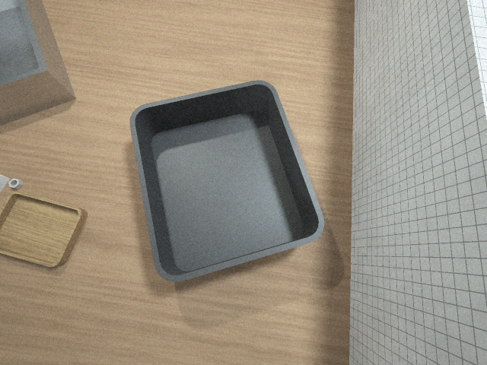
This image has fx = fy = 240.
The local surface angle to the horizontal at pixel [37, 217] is 0 deg.
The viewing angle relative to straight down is 17 deg.
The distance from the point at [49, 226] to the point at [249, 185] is 27.8 centimeters.
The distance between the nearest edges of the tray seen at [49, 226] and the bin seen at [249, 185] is 9.7 centimeters.
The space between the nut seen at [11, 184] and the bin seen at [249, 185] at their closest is 17.9 centimeters.
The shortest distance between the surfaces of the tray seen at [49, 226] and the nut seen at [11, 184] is 1.0 centimeters.
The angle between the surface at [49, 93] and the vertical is 0 deg.
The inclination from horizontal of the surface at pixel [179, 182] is 0 deg.
